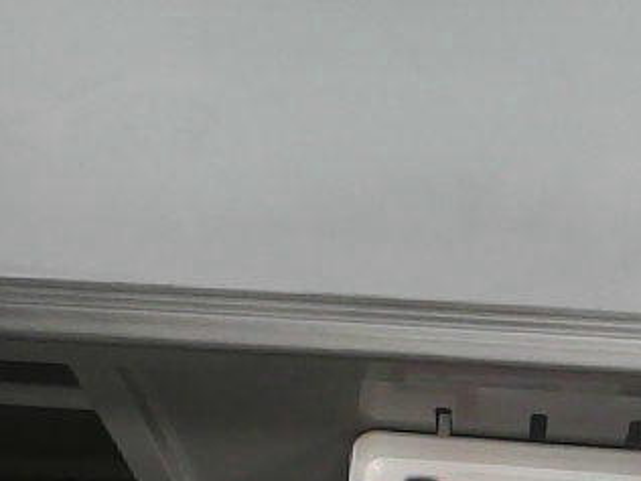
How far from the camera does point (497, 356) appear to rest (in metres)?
0.291

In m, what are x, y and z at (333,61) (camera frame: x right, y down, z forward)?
(0.004, -0.049, 0.279)

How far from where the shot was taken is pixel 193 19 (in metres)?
0.284

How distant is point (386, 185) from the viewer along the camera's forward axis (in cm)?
28.8

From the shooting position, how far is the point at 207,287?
0.311 metres

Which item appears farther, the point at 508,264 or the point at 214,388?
the point at 214,388

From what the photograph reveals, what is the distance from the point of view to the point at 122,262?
314 millimetres

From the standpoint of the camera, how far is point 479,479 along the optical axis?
41.4 cm

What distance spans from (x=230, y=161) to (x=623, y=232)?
0.116 m

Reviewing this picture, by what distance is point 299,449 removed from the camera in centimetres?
44.4

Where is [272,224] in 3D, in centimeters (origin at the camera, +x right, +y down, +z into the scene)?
(-1.4, -0.5, 29.9)

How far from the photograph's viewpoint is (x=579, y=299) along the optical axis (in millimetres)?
288

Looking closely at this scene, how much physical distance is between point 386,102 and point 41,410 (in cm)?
25.1

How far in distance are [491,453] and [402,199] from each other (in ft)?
0.560

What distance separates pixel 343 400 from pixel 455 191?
0.493ft

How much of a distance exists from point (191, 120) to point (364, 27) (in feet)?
0.190

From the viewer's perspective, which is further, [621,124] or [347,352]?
[347,352]

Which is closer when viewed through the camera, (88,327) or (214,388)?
(88,327)

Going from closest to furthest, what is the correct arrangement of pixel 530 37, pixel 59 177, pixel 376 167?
pixel 530 37 → pixel 376 167 → pixel 59 177

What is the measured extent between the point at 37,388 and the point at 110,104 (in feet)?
0.597

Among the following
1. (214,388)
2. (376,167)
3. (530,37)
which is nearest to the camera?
(530,37)

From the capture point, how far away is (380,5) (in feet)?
0.889

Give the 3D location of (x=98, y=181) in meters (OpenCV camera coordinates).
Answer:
(-0.066, -0.017, 0.307)
